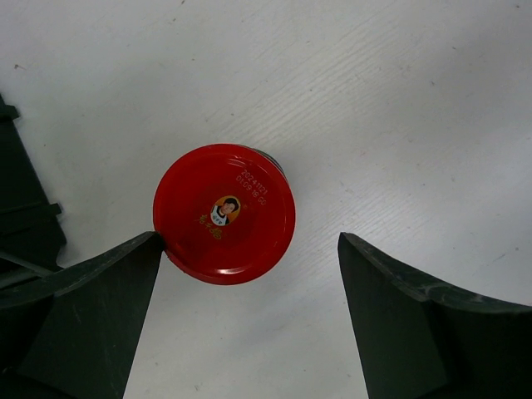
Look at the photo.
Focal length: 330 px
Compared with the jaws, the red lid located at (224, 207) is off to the left.
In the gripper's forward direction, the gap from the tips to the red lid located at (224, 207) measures 1.1 centimetres.
